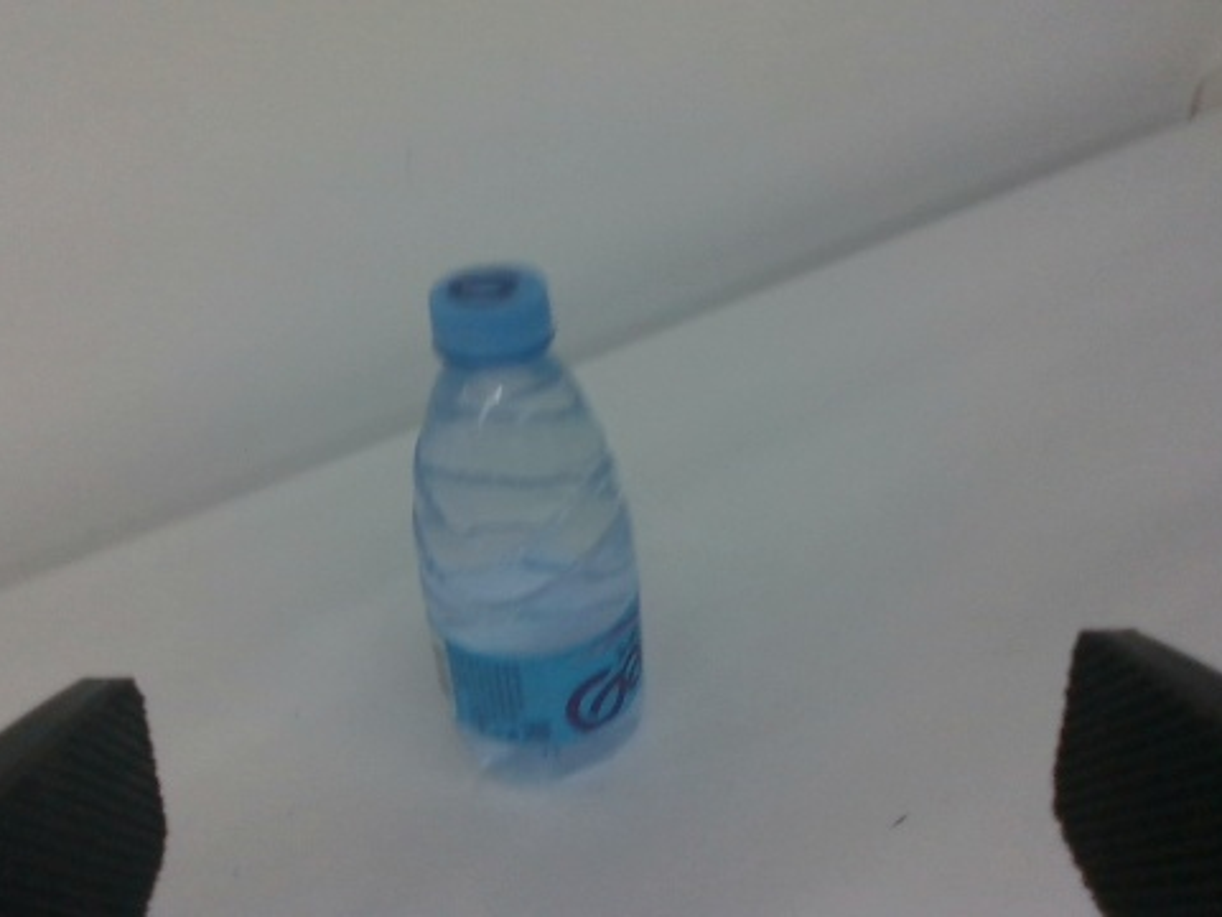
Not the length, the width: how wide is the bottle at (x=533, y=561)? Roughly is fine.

6 centimetres

